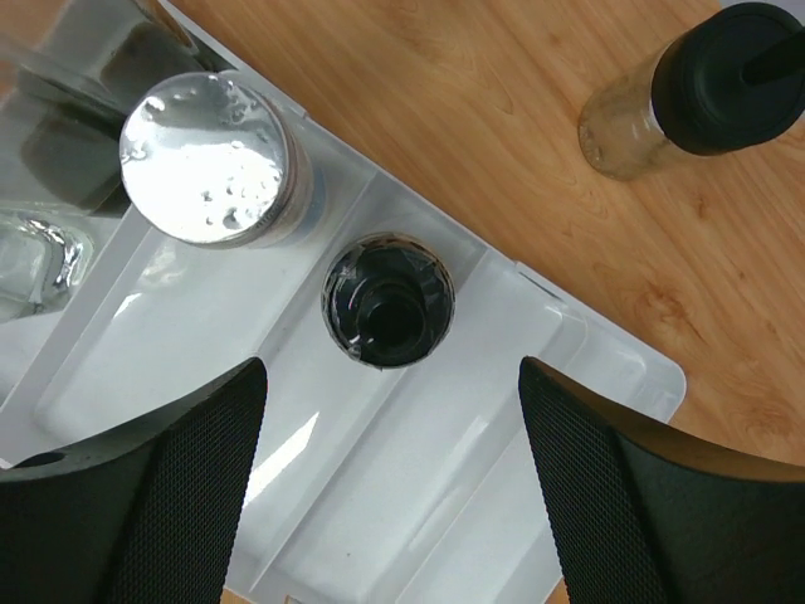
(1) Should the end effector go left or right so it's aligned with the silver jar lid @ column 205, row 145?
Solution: left
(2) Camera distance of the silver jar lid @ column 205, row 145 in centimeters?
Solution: 16 cm
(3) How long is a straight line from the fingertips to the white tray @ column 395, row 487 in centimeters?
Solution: 21 cm
